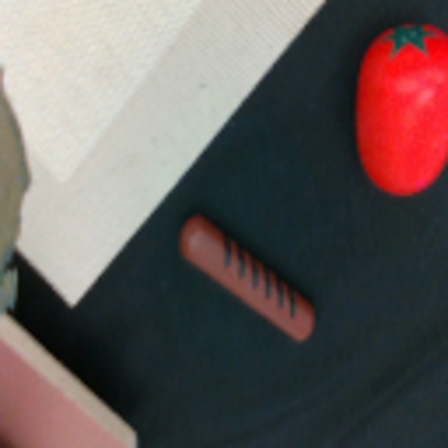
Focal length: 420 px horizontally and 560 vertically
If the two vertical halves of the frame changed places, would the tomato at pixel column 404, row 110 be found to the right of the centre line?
No
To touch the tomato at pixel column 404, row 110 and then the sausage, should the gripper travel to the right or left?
Left
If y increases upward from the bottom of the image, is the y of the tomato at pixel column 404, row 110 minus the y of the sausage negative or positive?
Positive
